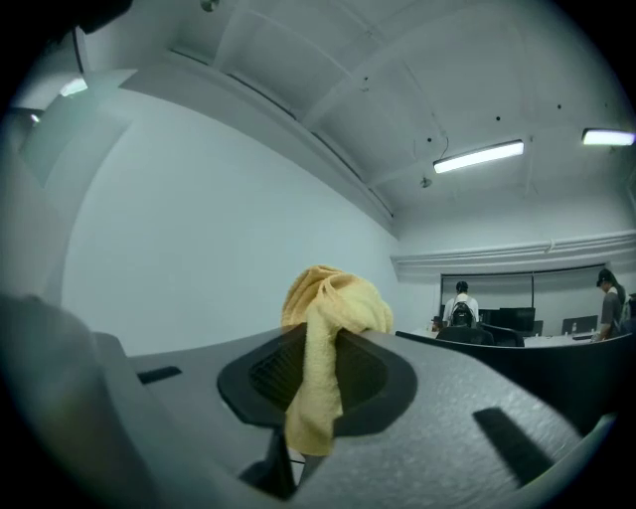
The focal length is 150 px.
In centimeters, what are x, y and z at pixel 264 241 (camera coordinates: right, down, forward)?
(-47.0, -8.1, 126.4)

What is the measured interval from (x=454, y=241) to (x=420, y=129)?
2032 mm

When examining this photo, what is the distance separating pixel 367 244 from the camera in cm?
232.0

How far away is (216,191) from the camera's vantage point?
1.014m

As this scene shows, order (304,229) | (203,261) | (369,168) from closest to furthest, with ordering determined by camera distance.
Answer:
(203,261) → (304,229) → (369,168)

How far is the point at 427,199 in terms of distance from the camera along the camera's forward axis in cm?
269.8

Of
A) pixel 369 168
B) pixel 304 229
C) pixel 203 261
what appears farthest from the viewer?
pixel 369 168

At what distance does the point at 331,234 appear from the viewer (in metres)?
1.814

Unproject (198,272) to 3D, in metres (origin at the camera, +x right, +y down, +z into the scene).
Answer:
(-0.854, 0.161, 0.890)

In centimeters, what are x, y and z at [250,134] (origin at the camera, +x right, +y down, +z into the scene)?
(-84.0, -144.0, 149.3)

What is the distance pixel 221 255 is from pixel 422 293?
343.9 centimetres

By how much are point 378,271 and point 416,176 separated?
6.304 ft

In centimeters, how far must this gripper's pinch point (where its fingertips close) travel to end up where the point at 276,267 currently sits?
126.7

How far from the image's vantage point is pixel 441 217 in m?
2.508

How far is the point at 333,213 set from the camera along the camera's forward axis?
1.877 m

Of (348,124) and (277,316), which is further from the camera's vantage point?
(348,124)

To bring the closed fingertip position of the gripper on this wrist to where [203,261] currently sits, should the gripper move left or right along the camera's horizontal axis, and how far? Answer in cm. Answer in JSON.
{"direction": "left", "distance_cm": 82.5}

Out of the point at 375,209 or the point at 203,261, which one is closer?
the point at 203,261

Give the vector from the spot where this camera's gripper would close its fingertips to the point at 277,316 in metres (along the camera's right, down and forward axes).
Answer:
(-0.364, 0.552, 1.165)

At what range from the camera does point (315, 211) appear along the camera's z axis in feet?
5.538

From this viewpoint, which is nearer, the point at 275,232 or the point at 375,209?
the point at 275,232

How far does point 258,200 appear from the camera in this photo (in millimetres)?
1257

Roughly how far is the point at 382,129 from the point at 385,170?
778mm

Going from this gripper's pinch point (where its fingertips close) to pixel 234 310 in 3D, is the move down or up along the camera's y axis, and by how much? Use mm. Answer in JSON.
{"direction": "down", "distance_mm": 417}

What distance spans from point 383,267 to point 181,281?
2778 mm

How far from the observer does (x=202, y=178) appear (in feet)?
3.084

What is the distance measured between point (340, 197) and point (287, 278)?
1.336 m
